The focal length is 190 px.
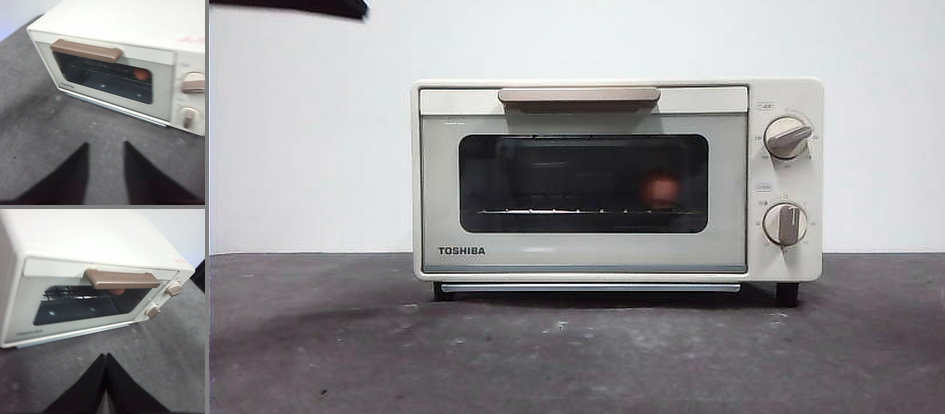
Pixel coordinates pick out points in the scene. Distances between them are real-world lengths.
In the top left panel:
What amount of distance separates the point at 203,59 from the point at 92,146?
0.27 metres

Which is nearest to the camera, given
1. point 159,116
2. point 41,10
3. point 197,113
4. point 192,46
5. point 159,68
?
point 192,46

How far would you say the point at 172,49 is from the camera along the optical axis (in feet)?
0.84

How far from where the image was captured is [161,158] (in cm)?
36.4

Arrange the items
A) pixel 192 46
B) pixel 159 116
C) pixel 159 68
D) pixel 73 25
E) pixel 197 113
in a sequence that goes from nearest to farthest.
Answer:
pixel 192 46
pixel 159 68
pixel 197 113
pixel 73 25
pixel 159 116

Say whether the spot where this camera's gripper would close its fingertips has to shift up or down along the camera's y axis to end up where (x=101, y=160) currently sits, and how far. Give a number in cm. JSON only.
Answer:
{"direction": "down", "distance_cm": 8.6}

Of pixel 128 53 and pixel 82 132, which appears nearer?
pixel 128 53

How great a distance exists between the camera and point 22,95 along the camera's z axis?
0.56m

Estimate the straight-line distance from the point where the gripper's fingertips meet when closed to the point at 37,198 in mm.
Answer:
61

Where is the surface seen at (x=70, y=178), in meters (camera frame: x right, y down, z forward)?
(-0.013, 0.031, 0.080)

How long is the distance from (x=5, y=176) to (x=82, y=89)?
244mm

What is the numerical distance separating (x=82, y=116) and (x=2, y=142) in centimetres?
19.6

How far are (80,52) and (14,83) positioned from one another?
375 mm

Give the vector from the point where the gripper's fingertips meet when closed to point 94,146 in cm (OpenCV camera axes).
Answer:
(-2.0, 6.4, 28.3)

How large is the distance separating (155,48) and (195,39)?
52mm

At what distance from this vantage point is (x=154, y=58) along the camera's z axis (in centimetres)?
28.1

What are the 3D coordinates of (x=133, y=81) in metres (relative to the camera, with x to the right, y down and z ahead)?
(0.080, -0.054, 0.495)

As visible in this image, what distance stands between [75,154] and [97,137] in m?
0.32

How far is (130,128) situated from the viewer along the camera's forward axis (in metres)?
0.42

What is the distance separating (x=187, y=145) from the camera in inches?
14.62

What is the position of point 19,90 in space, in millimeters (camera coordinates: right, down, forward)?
(-245, -35, 577)

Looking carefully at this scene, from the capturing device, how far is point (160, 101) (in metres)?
0.34

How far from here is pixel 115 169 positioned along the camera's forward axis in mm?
365

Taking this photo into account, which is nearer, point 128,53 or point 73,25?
point 128,53

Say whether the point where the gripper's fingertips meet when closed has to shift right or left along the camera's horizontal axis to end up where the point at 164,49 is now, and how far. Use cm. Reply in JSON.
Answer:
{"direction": "right", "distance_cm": 8.1}

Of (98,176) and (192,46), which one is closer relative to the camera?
(192,46)

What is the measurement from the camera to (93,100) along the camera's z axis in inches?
18.11
